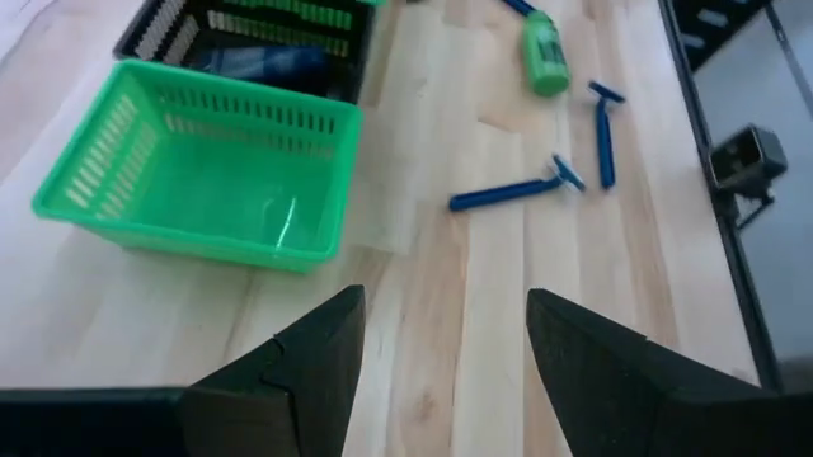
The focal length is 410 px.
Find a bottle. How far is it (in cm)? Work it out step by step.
Location: (546, 64)
Edge pixels: (525, 58), (561, 48)
Apparent size = √((561 - 525)² + (58 - 48)²) = 37 px
Real size ≈ 3.6 cm
Distance = focal length · real size / apparent size = 410 · 3.6 / 37 = 39.9 cm
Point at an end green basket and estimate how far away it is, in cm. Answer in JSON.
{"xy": [201, 172], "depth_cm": 28.8}
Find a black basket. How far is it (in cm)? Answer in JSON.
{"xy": [179, 27], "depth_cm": 31.1}
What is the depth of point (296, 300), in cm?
26.3
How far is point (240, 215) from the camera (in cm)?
27.9
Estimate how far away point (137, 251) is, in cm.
25.6
